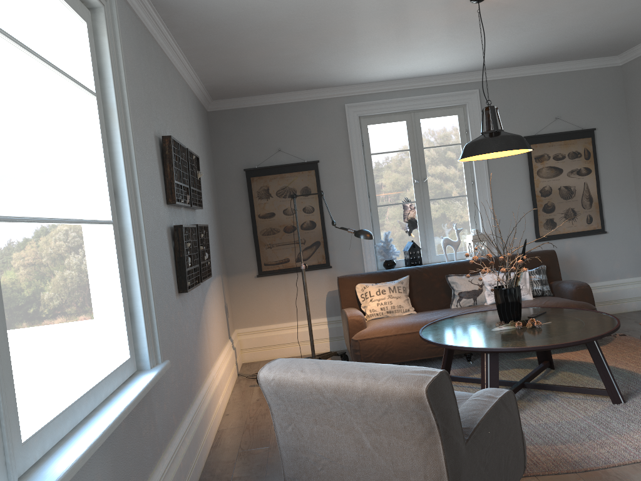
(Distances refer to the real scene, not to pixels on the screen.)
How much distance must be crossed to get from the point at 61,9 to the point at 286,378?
6.20ft

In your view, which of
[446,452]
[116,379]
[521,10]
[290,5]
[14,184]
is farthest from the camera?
[14,184]

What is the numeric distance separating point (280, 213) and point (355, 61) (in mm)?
1732

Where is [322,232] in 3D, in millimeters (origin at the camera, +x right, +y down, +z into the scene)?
(16, -44, 5824)

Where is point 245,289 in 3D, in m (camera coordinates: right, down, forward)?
(-0.79, 0.55, 5.83)

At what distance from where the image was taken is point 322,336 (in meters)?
5.84

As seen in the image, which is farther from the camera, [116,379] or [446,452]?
[116,379]

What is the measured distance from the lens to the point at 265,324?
5.85 metres

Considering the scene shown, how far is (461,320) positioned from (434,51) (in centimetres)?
239

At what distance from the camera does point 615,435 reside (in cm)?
298

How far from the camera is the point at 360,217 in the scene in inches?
230

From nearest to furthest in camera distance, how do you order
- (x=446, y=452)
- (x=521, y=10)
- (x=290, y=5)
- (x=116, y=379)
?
(x=446, y=452)
(x=116, y=379)
(x=290, y=5)
(x=521, y=10)

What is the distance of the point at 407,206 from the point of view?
234 inches

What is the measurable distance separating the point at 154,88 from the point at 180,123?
2.43ft

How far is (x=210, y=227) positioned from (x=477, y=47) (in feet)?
9.46

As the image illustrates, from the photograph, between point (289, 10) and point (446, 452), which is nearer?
point (446, 452)

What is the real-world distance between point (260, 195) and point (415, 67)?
201 cm

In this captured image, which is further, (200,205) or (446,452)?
(200,205)

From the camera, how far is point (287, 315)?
5.86 metres

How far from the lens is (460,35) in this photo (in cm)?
455

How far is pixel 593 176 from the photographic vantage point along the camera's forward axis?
19.5 feet

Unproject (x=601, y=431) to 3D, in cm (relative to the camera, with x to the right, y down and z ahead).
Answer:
(156, 107, 307)

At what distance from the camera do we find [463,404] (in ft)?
7.55
